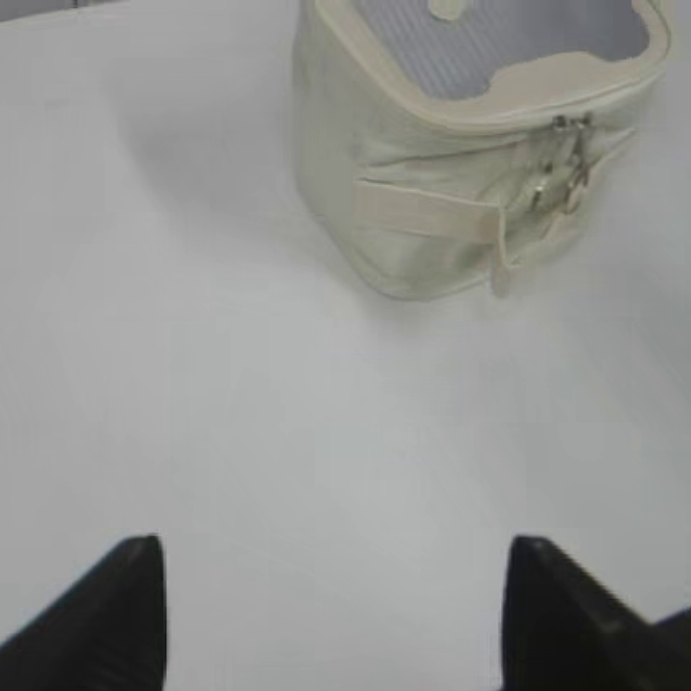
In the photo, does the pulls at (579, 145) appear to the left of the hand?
No
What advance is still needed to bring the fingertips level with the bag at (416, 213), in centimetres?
33.2 cm
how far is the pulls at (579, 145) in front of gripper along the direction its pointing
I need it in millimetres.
332 mm
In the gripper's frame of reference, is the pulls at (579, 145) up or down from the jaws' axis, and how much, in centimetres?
3.3 cm up
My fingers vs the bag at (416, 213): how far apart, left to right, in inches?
1.9 in to the right
